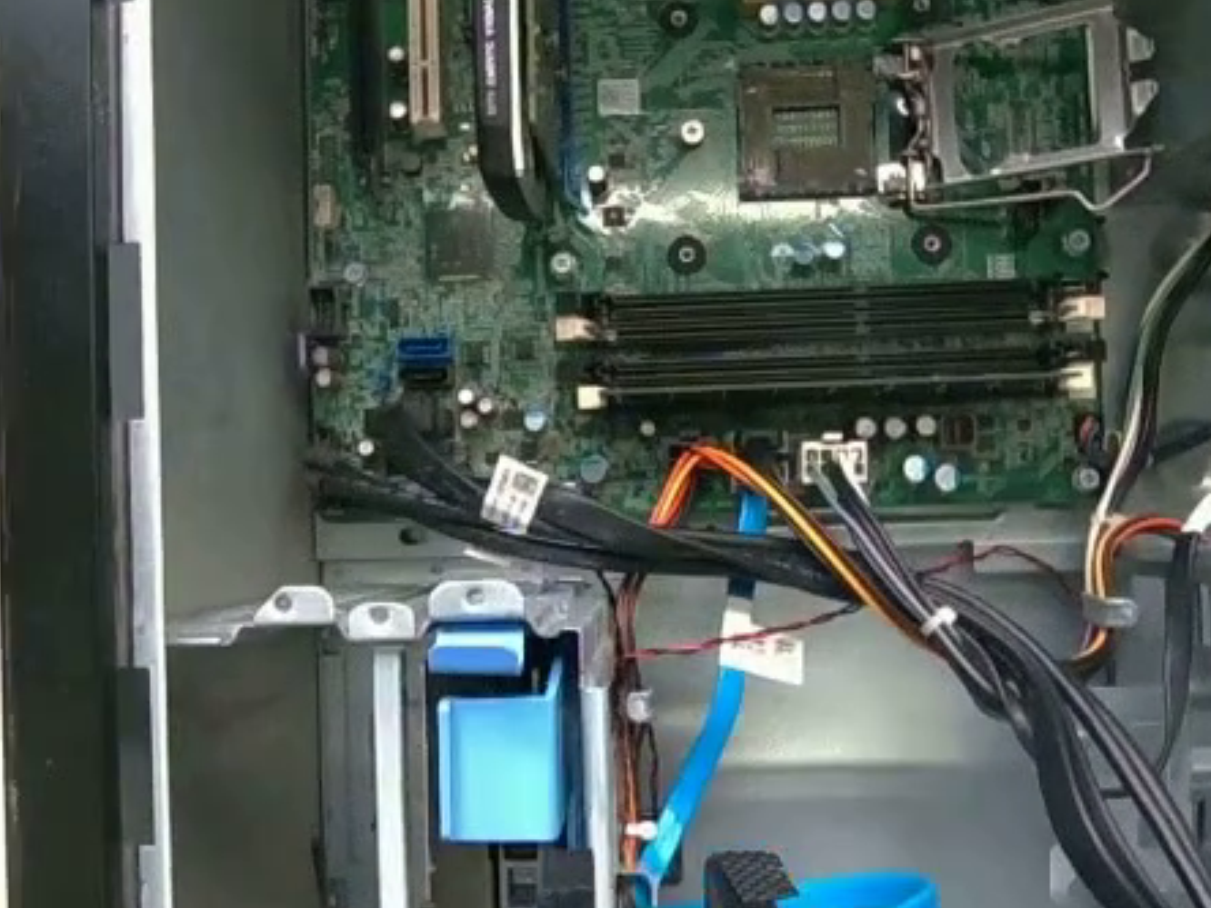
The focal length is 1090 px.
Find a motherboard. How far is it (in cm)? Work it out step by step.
Location: (811, 148)
Edge pixels: (306, 167), (1092, 167)
Size in the image = 1092 − 306 = 786 px
Actual size ≈ 23.9 cm
Distance from the camera = focal length × actual size ÷ size in the image = 1090 × 23.9 ÷ 786 = 33.1 cm
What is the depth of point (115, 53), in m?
0.194
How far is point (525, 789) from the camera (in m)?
0.197
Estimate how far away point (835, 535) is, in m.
0.287
